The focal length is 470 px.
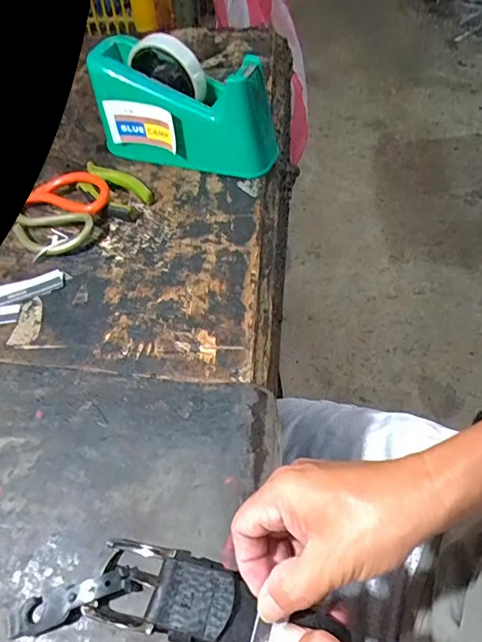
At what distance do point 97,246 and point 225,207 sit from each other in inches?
5.37

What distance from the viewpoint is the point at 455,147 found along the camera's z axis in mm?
1777

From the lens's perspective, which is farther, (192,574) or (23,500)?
(23,500)

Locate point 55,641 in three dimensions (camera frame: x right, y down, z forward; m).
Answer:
(-0.115, 0.198, 0.287)

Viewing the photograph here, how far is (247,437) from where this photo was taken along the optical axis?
1.137 ft

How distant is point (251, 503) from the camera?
0.277m

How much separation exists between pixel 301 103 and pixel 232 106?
19.71 inches

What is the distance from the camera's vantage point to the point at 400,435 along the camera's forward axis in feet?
1.556

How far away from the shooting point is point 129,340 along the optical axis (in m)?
0.406

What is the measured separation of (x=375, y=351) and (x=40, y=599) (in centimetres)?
108.4

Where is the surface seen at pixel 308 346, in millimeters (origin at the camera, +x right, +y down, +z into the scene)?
(183, 68, 1259)

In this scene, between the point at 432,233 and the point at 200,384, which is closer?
the point at 200,384

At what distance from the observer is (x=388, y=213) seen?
154.3 cm

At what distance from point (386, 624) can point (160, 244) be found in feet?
1.264

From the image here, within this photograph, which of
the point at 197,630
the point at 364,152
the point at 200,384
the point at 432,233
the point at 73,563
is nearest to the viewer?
the point at 197,630

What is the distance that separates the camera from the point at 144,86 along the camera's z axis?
46.6 cm

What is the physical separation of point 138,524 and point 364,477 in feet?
0.531

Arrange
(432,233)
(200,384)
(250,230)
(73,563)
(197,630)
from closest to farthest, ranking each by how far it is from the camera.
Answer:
1. (197,630)
2. (73,563)
3. (200,384)
4. (250,230)
5. (432,233)

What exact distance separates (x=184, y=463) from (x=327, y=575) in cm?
13.2

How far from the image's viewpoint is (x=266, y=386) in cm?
39.0

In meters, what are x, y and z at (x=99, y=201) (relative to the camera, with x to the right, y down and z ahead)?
(-0.144, -0.121, 0.473)

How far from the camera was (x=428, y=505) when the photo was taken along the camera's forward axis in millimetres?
244
